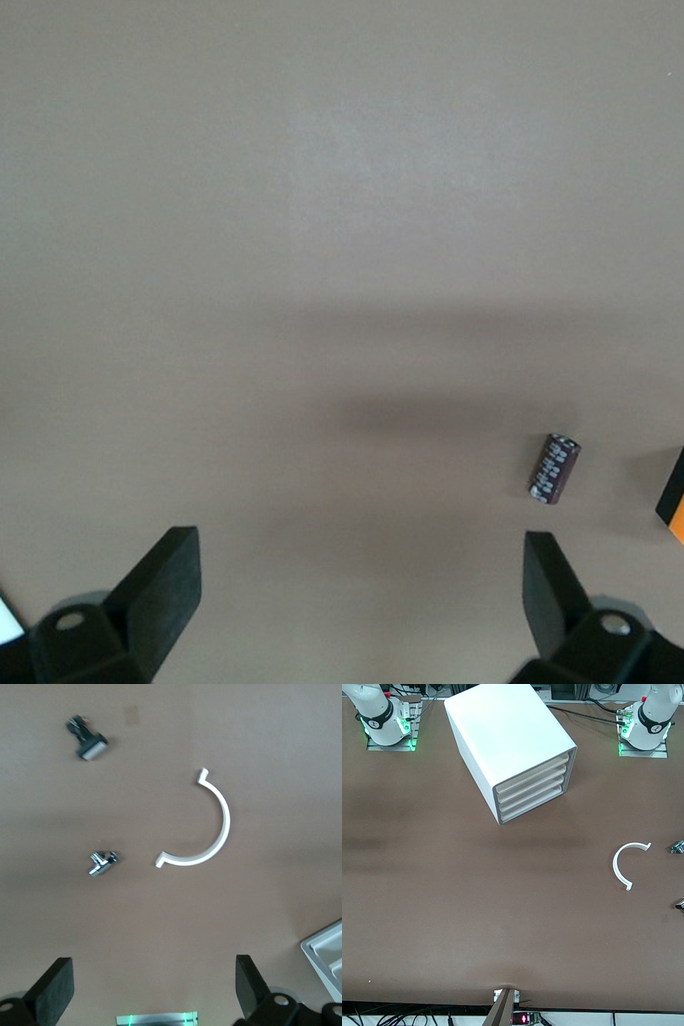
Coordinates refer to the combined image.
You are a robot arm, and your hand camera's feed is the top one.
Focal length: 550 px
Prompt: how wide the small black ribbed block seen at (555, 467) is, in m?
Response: 0.031 m

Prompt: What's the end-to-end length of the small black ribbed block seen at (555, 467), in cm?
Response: 6.4 cm

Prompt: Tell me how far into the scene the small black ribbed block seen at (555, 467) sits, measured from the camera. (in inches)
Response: 20.2 in

